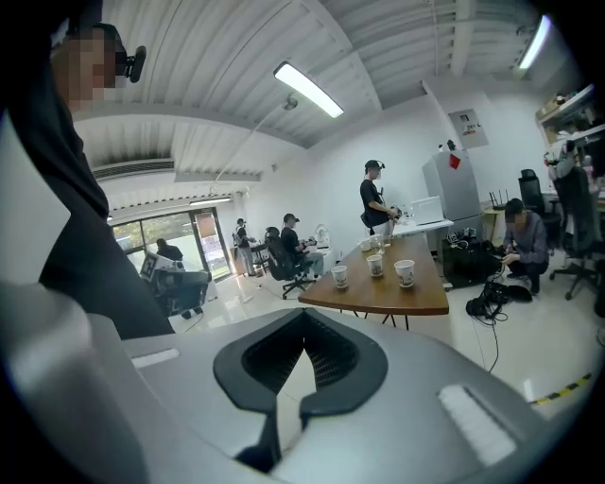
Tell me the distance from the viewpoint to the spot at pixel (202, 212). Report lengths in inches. 166
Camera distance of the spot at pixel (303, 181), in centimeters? 316
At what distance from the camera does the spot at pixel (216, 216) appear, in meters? 4.57
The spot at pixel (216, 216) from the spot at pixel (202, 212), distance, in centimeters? 49
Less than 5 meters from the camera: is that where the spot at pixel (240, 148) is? Yes
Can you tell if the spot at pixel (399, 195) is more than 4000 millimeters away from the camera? No
